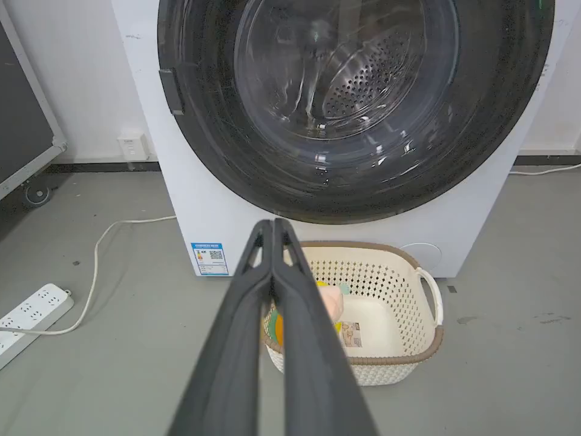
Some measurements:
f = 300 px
<question>So how far away from us is the perforated drum at 362,91 in this picture?</question>
<answer>around 18 inches</answer>
<question>How far back from the lens is the spot at 525,97?</question>
<answer>around 15 inches</answer>
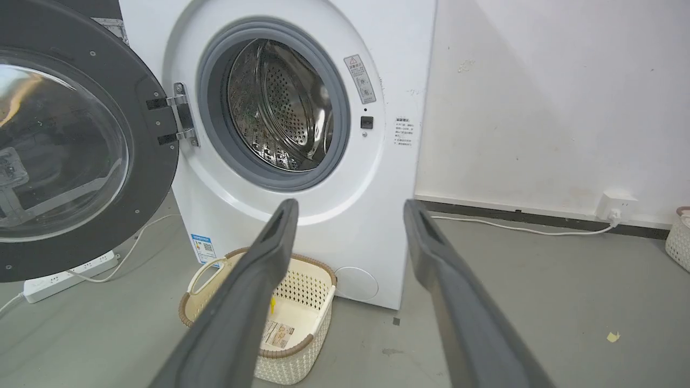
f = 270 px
<question>So how far away from us is the spot at 246,59 in this picture?</question>
<answer>around 24 inches</answer>
<question>How far back from the lens is the spot at 334,98?</question>
<answer>around 19 inches</answer>
